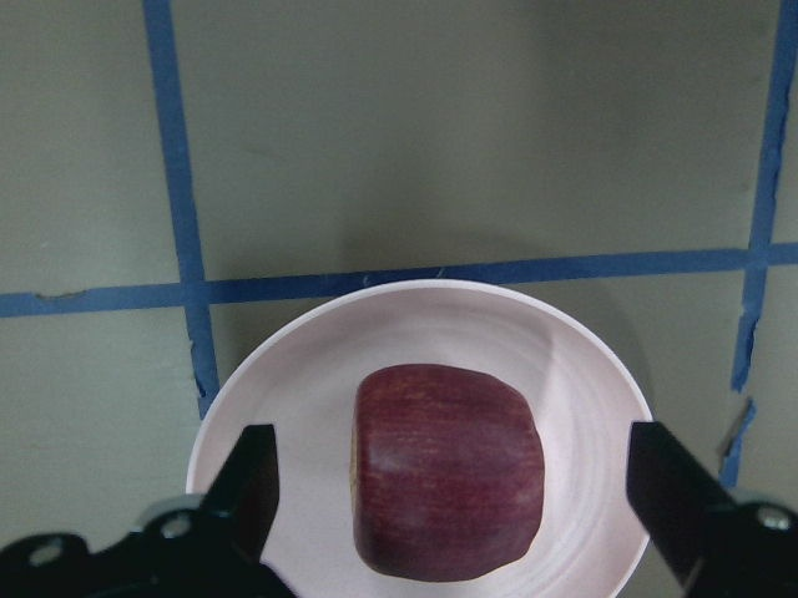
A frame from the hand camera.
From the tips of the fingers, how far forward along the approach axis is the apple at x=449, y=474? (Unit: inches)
0.8 in

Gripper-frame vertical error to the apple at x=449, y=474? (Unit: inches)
down: 0.8 in

